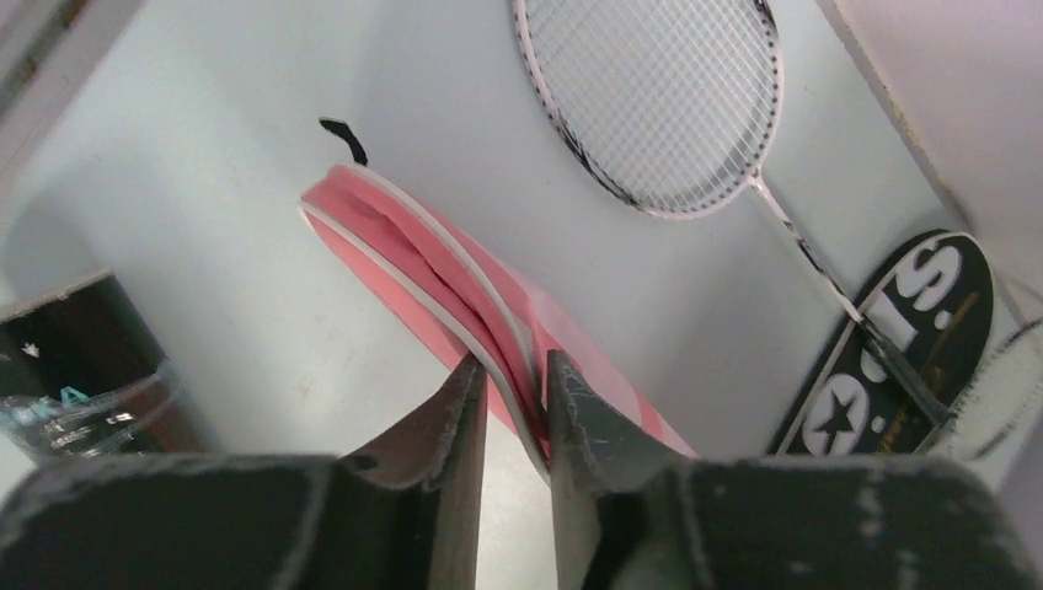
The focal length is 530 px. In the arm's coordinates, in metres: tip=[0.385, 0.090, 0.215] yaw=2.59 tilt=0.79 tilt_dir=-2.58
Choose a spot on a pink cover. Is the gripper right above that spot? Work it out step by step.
Pink cover: pixel (465, 301)
Spot straight below the gripper: (509, 353)
Gap right in the picture ≈ -0.010 m
Gap up in the picture ≈ 0.014 m
Picture right, in the arm's axes = (cos(yaw), sin(yaw)) = (cos(2.59), sin(2.59)) = (-0.852, 0.524)
Picture up, in the arm's axes = (-sin(yaw), cos(yaw)) = (-0.524, -0.852)
Move = gap right × picture right + gap up × picture up = -0.010 × (-0.852, 0.524) + 0.014 × (-0.524, -0.852) = (0.001, -0.017) m
Goal = tip + move = (0.385, 0.090) + (0.001, -0.017) = (0.386, 0.073) m
Length of the move = √(0.001² + (-0.017)²) = 0.017 m
Lined up (within 0.02 m)? 0.017 < 0.02, so yes
